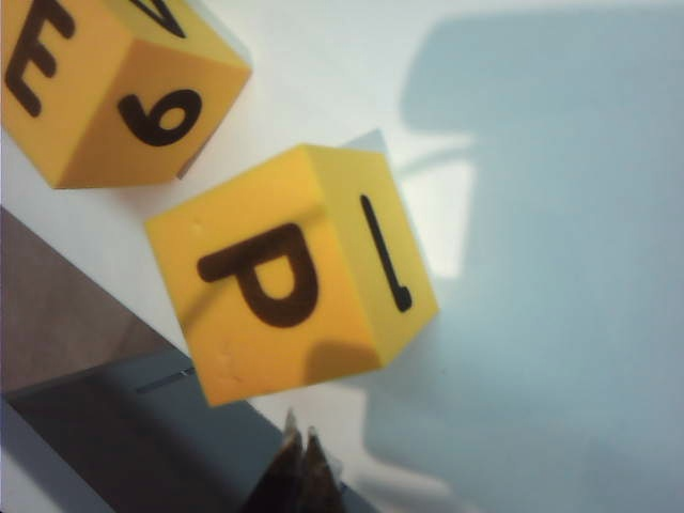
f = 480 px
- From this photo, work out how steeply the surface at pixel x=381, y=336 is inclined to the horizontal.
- 89°.
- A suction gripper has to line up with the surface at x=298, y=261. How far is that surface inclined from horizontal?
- 1°.
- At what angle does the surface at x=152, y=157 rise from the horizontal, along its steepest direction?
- 89°.
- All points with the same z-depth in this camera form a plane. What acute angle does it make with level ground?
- 27°.
